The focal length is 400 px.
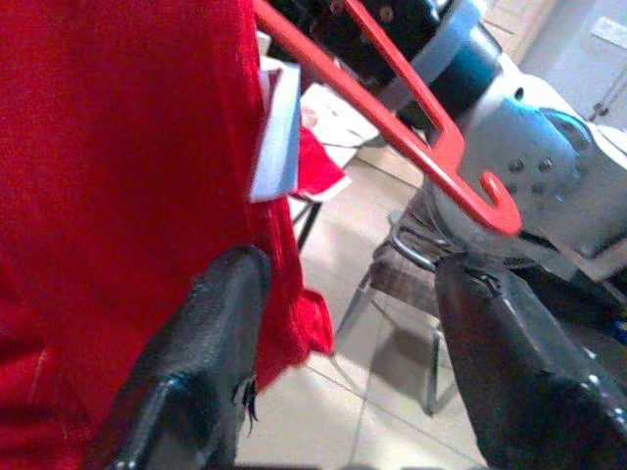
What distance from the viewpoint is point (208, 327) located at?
66mm

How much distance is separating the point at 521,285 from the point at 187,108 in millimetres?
82

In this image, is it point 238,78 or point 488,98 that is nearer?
point 238,78

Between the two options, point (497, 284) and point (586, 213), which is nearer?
point (497, 284)

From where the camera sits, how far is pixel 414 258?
36.78 inches

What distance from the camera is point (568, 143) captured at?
0.166m

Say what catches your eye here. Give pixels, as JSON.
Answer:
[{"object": "white tag", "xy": [277, 126]}]

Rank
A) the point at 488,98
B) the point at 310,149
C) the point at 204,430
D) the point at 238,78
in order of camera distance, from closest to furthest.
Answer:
1. the point at 204,430
2. the point at 238,78
3. the point at 488,98
4. the point at 310,149

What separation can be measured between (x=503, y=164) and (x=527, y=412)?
5.34 inches

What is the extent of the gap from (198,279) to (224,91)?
4.2cm

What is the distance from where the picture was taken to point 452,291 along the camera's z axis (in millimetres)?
86

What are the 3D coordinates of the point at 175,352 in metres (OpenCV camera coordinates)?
(-0.022, 0.018, 0.061)

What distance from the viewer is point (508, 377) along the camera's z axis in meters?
0.064

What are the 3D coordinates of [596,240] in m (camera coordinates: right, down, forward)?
(0.128, 0.002, 0.182)

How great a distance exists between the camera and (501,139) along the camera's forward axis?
168 mm

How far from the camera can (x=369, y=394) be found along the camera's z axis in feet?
3.175

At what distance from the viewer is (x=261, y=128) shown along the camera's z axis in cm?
8.8
